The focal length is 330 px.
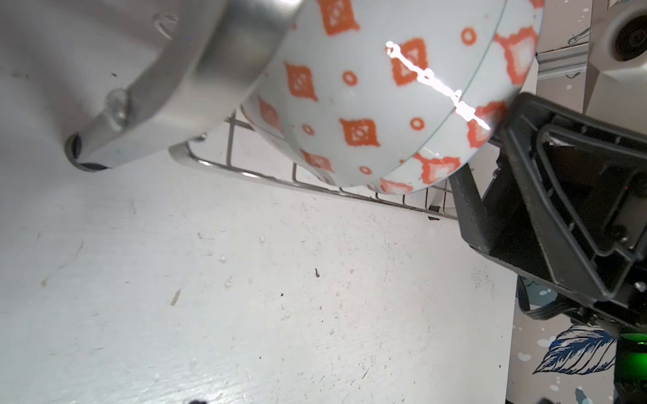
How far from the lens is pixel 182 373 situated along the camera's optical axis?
185mm

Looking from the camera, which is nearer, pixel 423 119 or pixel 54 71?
pixel 423 119

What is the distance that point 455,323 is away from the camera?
427mm

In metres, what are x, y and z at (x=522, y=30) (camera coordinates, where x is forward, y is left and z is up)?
(0.094, -0.059, 0.048)

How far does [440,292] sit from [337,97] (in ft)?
1.180

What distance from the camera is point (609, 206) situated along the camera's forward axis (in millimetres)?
118

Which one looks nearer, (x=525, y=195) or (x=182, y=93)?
(x=182, y=93)

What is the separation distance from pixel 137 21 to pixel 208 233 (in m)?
0.098

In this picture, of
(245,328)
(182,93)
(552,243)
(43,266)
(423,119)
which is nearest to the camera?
(182,93)

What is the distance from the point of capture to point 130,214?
0.552ft

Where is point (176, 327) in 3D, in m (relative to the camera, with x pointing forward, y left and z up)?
(0.182, 0.076, -0.063)

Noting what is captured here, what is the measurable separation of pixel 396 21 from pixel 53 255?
15.7 centimetres

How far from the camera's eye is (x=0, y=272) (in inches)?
5.53

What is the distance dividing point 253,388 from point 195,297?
7.3 centimetres

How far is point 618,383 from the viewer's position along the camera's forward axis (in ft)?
0.578

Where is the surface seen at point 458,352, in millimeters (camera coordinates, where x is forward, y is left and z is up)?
(441, -197, -204)

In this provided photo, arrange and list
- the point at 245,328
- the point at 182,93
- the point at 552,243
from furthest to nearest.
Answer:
the point at 245,328 > the point at 552,243 > the point at 182,93

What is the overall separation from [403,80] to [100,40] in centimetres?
14.0

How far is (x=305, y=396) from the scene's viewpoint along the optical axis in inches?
9.64

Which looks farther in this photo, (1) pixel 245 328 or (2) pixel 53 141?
(1) pixel 245 328

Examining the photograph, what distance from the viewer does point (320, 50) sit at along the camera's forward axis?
8.8 centimetres

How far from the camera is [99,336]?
16.0 cm

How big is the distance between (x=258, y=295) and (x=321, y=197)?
0.261 feet
